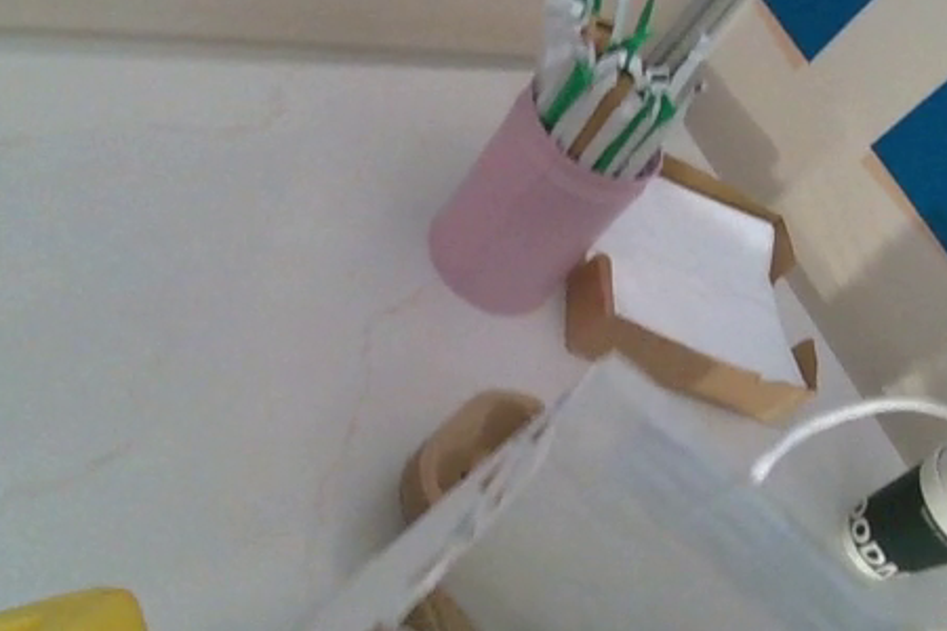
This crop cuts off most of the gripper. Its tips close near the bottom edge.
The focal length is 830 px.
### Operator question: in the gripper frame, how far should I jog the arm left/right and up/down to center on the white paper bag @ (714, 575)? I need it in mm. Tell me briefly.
You'd move 58 millimeters right and 141 millimeters down.

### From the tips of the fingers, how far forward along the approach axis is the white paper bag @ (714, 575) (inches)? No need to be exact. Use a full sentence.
The along-axis distance from the fingertips to the white paper bag @ (714, 575) works out to 6 inches.

